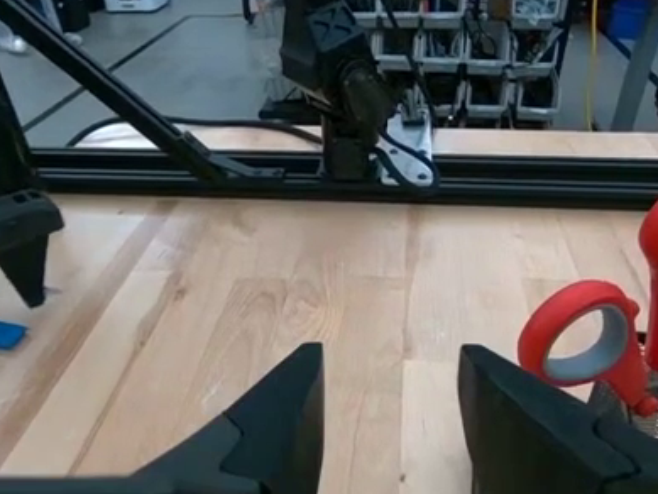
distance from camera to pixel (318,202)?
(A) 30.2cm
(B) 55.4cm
B

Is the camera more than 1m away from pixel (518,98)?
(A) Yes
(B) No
A

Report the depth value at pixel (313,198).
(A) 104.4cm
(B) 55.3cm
B

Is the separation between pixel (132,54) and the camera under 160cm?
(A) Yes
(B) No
B

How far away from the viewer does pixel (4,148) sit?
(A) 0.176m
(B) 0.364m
B

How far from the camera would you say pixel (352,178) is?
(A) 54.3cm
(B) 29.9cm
A

